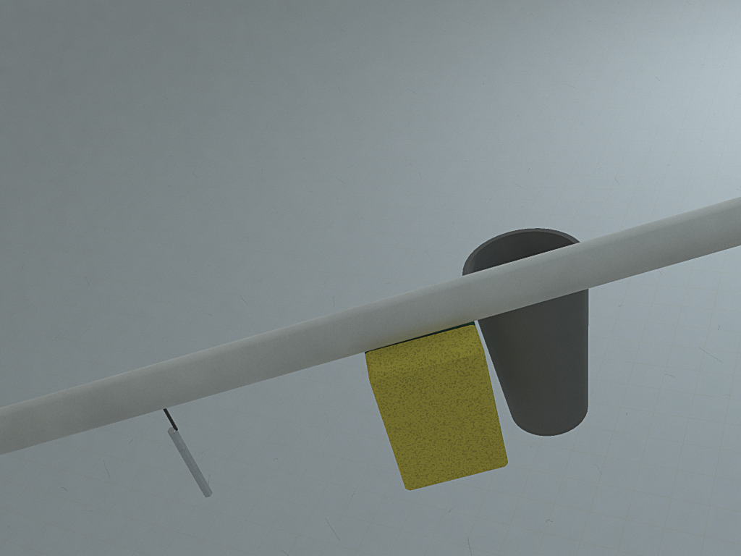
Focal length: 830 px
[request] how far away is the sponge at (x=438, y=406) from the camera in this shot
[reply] approx. 41.5 centimeters
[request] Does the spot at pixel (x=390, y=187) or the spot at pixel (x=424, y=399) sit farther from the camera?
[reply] the spot at pixel (x=390, y=187)
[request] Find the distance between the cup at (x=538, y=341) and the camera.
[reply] approx. 43.0 centimeters
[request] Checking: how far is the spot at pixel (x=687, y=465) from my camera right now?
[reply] approx. 77.4 centimeters
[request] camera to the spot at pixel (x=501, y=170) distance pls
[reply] approx. 126.2 centimeters
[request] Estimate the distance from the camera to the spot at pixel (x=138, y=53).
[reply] approx. 214.8 centimeters
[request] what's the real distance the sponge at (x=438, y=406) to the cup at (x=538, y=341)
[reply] approx. 6.3 centimeters
